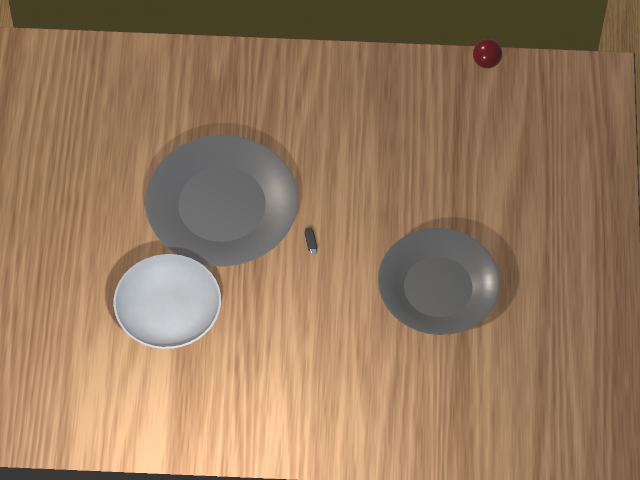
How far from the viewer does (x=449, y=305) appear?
10.004ft

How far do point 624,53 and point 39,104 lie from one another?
85.3 cm

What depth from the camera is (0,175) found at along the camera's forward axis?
3151 millimetres

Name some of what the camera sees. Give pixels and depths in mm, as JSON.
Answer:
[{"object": "plate", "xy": [221, 200], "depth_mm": 3129}, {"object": "bowl", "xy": [167, 301], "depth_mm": 3048}]

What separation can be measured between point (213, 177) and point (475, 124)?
385 mm

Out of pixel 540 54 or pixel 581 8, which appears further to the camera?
pixel 581 8

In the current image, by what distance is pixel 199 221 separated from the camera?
10.209ft

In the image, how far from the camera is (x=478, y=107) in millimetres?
3215

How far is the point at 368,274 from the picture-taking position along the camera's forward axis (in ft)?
10.094

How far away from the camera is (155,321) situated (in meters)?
3.033

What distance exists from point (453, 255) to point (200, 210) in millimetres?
359

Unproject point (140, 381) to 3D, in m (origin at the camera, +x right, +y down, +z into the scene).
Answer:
(-0.240, 0.190, 2.992)

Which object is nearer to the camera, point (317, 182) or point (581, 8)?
point (317, 182)

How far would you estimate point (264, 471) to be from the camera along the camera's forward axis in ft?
9.609

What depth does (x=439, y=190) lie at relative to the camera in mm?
3145

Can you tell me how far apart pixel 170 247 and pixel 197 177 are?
126 millimetres

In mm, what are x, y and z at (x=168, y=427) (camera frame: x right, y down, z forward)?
(-201, 248, 2959)
